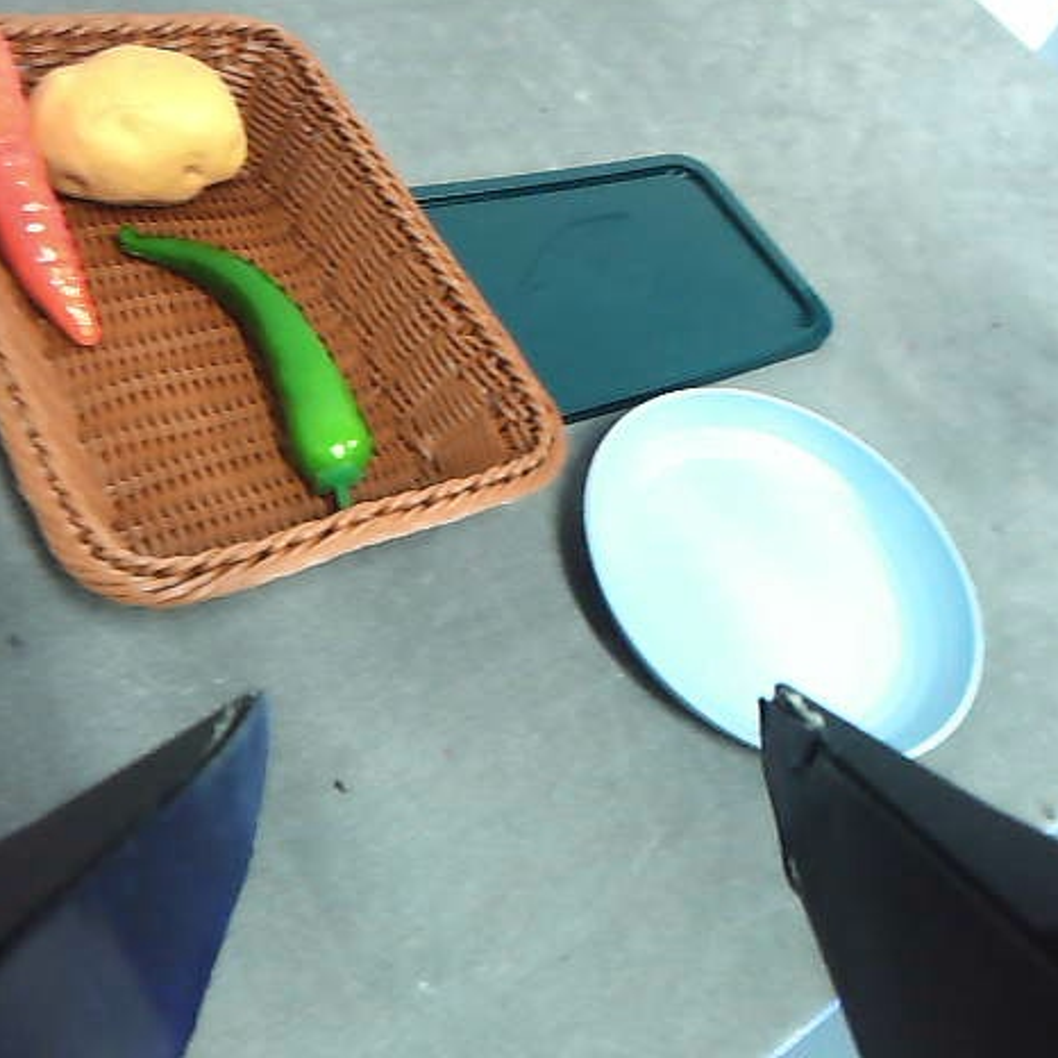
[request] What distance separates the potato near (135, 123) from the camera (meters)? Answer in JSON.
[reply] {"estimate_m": 0.429}
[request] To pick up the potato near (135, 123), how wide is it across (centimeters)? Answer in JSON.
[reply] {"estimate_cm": 8.5}
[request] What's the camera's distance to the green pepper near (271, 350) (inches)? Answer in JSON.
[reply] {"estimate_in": 16.5}
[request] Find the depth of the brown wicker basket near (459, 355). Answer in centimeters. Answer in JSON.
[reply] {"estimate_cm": 43.6}
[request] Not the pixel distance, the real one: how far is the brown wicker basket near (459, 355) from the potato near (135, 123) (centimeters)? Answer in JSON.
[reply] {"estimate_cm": 16.4}
